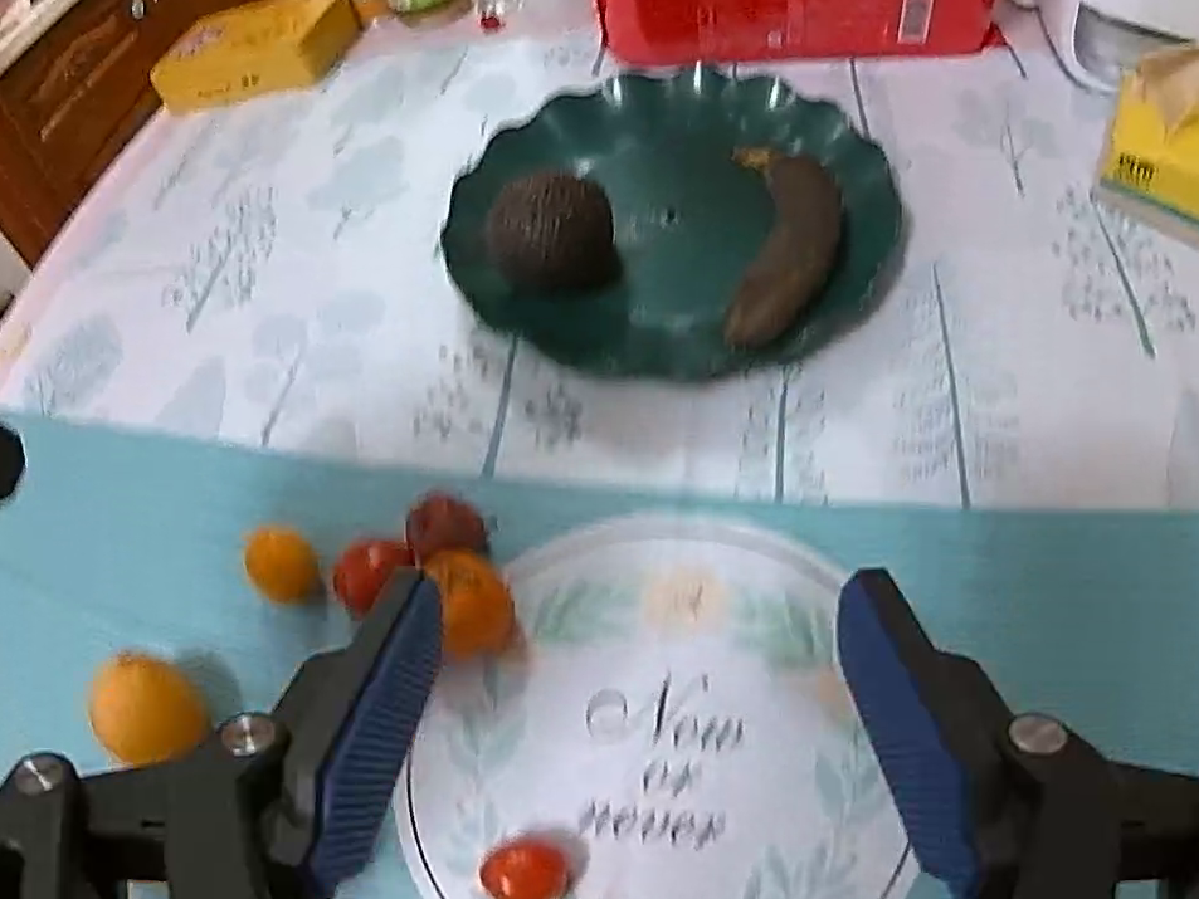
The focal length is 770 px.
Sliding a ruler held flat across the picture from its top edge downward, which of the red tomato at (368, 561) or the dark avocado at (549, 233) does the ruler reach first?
the dark avocado
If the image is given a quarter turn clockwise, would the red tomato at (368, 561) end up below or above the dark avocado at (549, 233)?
above
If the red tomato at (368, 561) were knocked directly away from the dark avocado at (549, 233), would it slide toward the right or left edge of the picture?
left
